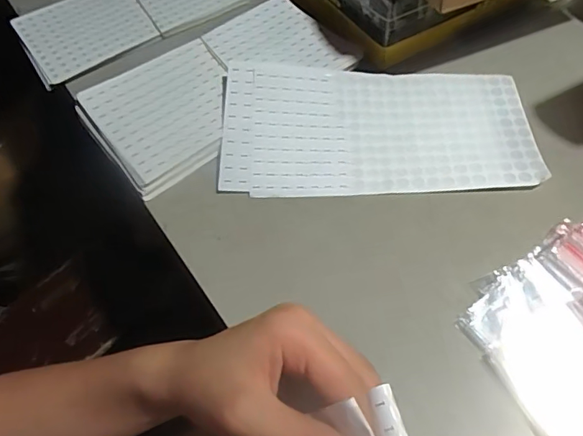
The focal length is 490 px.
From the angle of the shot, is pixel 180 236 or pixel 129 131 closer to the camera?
pixel 180 236

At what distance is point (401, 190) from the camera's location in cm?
38.7

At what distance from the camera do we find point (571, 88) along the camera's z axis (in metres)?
0.440

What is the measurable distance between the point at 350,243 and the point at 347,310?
0.169 ft

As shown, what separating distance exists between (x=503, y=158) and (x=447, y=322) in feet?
0.498

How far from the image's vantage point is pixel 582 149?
395 millimetres

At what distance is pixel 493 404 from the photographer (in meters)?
0.295

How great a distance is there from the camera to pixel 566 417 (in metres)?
0.283

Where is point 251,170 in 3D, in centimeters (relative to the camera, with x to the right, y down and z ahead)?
(-3.3, -4.0, 40.4)

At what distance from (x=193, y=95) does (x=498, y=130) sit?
0.270m

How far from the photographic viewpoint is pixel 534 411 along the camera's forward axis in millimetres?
287

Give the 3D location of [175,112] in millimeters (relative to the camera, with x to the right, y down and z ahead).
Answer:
(-106, -96, 442)

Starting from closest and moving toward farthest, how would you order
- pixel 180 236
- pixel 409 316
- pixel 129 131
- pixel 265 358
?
1. pixel 265 358
2. pixel 409 316
3. pixel 180 236
4. pixel 129 131

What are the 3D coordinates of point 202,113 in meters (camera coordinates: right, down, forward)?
(-0.080, -0.094, 0.437)

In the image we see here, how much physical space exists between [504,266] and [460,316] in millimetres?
49

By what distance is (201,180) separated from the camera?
1.322ft

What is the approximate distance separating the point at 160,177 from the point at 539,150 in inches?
12.28

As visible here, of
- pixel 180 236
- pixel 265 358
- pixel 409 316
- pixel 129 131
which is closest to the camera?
pixel 265 358

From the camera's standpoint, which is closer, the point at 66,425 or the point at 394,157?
the point at 66,425

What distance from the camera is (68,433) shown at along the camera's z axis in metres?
0.335

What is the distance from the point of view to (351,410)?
0.755ft

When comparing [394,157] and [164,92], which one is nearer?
[394,157]

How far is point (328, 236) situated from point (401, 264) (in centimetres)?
5.7
